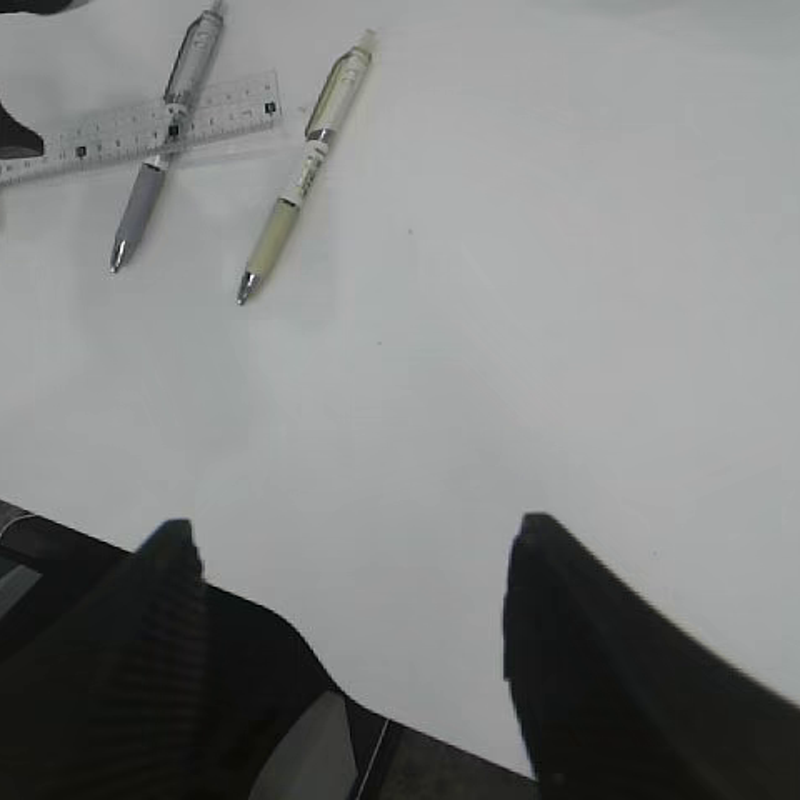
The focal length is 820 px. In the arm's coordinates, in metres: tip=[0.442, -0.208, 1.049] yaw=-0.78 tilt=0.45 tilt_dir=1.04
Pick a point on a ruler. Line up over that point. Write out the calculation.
Ruler: pixel (242, 107)
Going straight down, the gripper lands at: (405, 427)
Error right in the picture ≈ -0.081 m
Error up in the picture ≈ 0.159 m
Picture right, in the arm's axes = (cos(yaw), sin(yaw)) = (cos(-0.78), sin(-0.78)) = (0.711, -0.703)
Picture up, in the arm's axes = (-sin(yaw), cos(yaw)) = (0.703, 0.711)
Move = error right × picture right + error up × picture up = -0.081 × (0.711, -0.703) + 0.159 × (0.703, 0.711) = (0.054, 0.170) m
Target = tip + move = (0.442, -0.208) + (0.054, 0.170) = (0.496, -0.038) m
Length of the move = √(0.054² + 0.170²) = 0.178 m
Lined up before the move (within 0.02 m)? 0.178 ≥ 0.02, so no
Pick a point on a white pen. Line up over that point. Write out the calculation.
White pen: pixel (349, 70)
Going straight down, the gripper lands at: (405, 427)
Error right in the picture ≈ -0.027 m
Error up in the picture ≈ 0.172 m
Picture right, in the arm's axes = (cos(yaw), sin(yaw)) = (cos(-0.78), sin(-0.78)) = (0.711, -0.703)
Picture up, in the arm's axes = (-sin(yaw), cos(yaw)) = (0.703, 0.711)
Move = error right × picture right + error up × picture up = -0.027 × (0.711, -0.703) + 0.172 × (0.703, 0.711) = (0.102, 0.141) m
Target = tip + move = (0.442, -0.208) + (0.102, 0.141) = (0.544, -0.067) m
Length of the move = √(0.102² + 0.141²) = 0.174 m
Lined up before the move (within 0.02 m)? 0.174 ≥ 0.02, so no
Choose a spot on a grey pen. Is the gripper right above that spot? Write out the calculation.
Grey pen: pixel (205, 32)
Going straight down, the gripper lands at: (405, 427)
Error right in the picture ≈ -0.099 m
Error up in the picture ≈ 0.195 m
Picture right, in the arm's axes = (cos(yaw), sin(yaw)) = (cos(-0.78), sin(-0.78)) = (0.711, -0.703)
Picture up, in the arm's axes = (-sin(yaw), cos(yaw)) = (0.703, 0.711)
Move = error right × picture right + error up × picture up = -0.099 × (0.711, -0.703) + 0.195 × (0.703, 0.711) = (0.067, 0.208) m
Target = tip + move = (0.442, -0.208) + (0.067, 0.208) = (0.509, 0.000) m
Length of the move = √(0.067² + 0.208²) = 0.219 m
Lined up (within 0.02 m)? 0.219 ≥ 0.02, so no
